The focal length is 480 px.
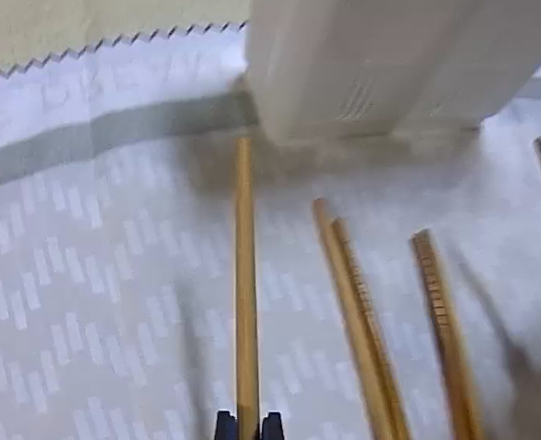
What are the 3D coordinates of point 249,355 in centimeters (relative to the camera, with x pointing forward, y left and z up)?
(12.6, 0.6, -3.7)

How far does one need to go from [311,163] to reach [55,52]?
0.500ft

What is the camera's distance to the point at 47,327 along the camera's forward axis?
0.170m

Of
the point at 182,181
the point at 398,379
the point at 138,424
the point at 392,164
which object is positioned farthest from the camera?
the point at 392,164

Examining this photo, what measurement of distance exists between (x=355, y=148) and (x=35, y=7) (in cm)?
21.1

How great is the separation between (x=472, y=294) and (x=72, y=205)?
0.187 metres

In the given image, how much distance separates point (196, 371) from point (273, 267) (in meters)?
0.054

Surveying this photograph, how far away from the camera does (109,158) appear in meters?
0.207

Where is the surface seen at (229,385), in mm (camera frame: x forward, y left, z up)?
(173, 16, -63)

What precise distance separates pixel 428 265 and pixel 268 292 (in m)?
0.076

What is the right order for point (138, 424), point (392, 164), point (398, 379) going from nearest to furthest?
point (138, 424)
point (398, 379)
point (392, 164)

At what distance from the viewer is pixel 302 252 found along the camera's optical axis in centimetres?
20.2

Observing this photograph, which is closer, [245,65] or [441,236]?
[441,236]

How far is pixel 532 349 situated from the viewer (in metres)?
0.203

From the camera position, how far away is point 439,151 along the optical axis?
24.2 cm

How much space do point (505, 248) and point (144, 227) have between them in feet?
0.579

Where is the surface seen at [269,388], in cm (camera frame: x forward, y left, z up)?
(17.5, 0.0, -6.5)

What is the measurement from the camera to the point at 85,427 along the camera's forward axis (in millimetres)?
156

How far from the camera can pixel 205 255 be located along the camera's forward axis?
0.194m

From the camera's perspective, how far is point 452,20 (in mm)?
159

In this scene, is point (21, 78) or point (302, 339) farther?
point (21, 78)

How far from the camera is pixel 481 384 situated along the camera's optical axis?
0.624 feet
